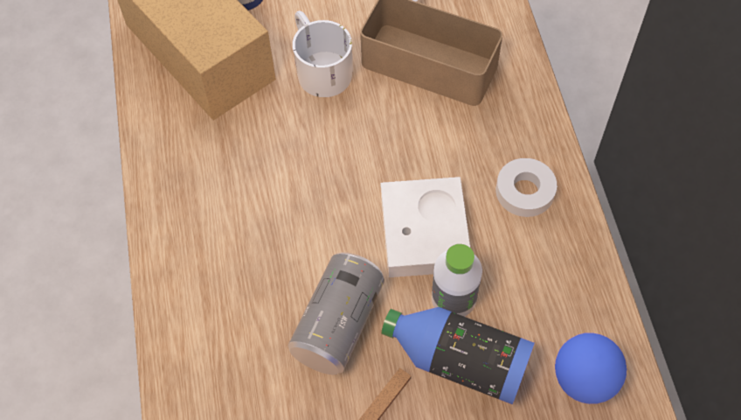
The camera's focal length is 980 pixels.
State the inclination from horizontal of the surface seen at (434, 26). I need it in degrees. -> 90°.
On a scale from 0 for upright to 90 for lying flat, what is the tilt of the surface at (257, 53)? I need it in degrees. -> 0°.
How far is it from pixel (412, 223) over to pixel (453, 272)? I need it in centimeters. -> 12.2 cm.
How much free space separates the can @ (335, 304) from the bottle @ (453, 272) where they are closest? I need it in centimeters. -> 5.4 cm.
